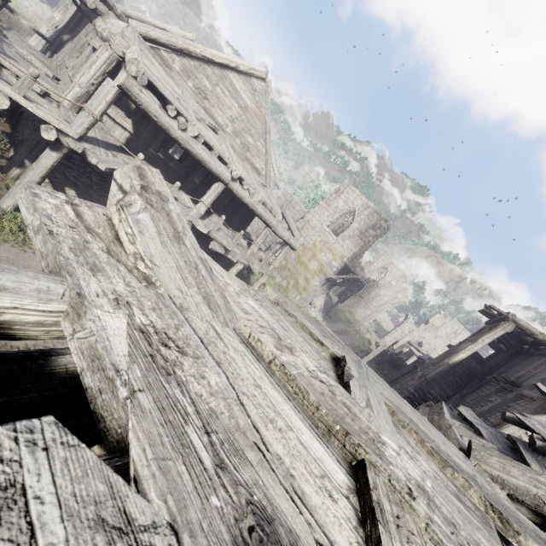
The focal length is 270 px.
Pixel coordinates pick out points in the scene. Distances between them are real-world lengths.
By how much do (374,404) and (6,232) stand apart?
30.0ft

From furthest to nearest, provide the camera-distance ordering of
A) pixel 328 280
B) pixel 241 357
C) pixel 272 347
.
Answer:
1. pixel 328 280
2. pixel 272 347
3. pixel 241 357

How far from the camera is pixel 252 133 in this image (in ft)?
42.1

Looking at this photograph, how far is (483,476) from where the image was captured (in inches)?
133

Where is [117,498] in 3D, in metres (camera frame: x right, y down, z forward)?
(-0.35, 0.51, 0.62)

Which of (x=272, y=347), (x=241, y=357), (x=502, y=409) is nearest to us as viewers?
(x=241, y=357)

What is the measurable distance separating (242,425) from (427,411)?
7677 mm

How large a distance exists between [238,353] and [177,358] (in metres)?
0.49

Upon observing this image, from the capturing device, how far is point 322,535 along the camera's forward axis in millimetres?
931

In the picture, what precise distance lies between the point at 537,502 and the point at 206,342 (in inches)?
175

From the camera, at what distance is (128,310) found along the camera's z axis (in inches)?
49.4

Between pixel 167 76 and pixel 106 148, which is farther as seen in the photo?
pixel 167 76

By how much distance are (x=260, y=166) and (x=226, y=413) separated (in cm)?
1451

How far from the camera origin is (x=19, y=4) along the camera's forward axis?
72.5 ft

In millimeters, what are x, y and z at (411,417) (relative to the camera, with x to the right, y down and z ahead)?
(1457, 1520, 2869)

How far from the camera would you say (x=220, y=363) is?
140 cm

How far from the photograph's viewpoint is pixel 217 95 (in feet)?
36.3

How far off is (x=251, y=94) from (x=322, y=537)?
1372cm

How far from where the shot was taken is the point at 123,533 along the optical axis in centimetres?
57

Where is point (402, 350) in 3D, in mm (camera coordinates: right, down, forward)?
(16319, 9748, 34469)

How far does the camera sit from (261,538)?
782 millimetres

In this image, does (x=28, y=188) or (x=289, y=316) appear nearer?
(x=28, y=188)

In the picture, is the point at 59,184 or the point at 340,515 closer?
the point at 340,515
